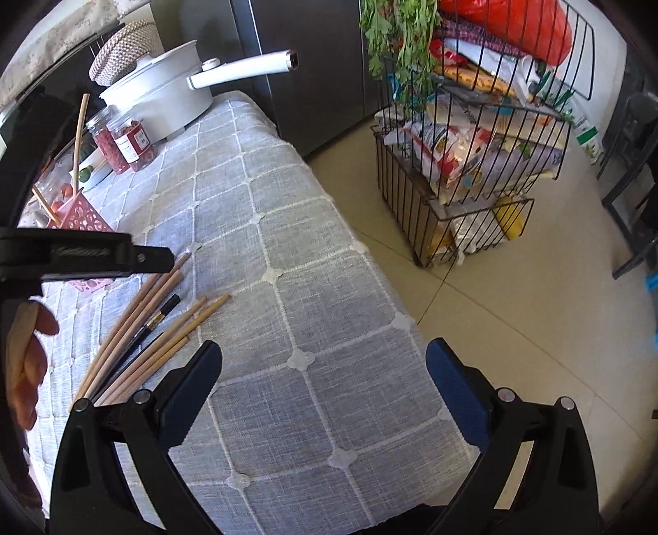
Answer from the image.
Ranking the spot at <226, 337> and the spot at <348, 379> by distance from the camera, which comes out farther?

spot at <226, 337>

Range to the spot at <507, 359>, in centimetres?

43.1

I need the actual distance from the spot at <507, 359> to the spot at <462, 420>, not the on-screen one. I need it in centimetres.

53.2

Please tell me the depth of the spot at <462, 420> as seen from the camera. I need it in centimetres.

6.7

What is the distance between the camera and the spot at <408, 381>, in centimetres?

14.7

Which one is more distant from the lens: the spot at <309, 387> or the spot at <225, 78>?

spot at <225, 78>

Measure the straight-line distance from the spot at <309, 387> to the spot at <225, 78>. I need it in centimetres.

49.2

